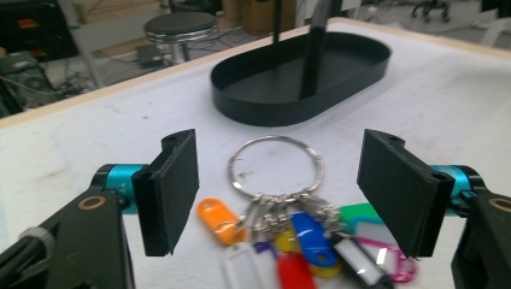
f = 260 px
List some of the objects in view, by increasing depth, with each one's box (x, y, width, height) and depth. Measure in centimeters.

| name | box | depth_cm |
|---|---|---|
| colorful plastic key tag | [331, 232, 63, 57] | 15.9 |
| colorful plastic key tag | [277, 252, 40, 37] | 16.0 |
| colorful plastic key tag | [292, 212, 47, 55] | 16.5 |
| colorful plastic key tag | [223, 242, 49, 47] | 16.7 |
| colorful plastic key tag | [253, 242, 27, 47] | 17.3 |
| colorful plastic key tag | [354, 219, 64, 64] | 17.4 |
| colorful plastic key tag | [274, 228, 68, 50] | 17.7 |
| colorful plastic key tag | [198, 199, 49, 47] | 19.1 |
| round stool | [143, 12, 75, 52] | 101.5 |
| cardboard box | [100, 39, 52, 18] | 222.2 |

